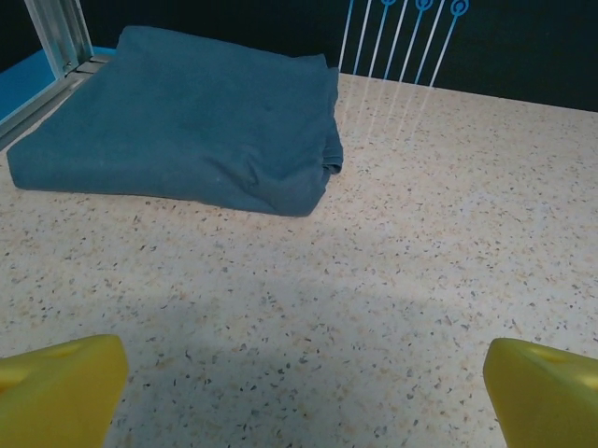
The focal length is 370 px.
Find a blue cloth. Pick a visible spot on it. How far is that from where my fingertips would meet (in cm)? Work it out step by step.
Where the fingertips would meet: pixel (303, 356), depth ~ 9.3 cm
Blue cloth: pixel (188, 117), depth ~ 27.1 cm
Forward = object depth - fingertip depth = 27.1 - 9.3 = 17.8 cm
Right of the fingertips ~ -8.4 cm
Down from the fingertips ~ -11.4 cm
Total distance = sqrt(forward**2 + right**2 + down**2) = sqrt(17.8**2 + (-8.4)**2 + (-11.4)**2) = 22.7 cm
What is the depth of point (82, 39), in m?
0.422
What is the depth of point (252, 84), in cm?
32.3
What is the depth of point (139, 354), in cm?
17.2
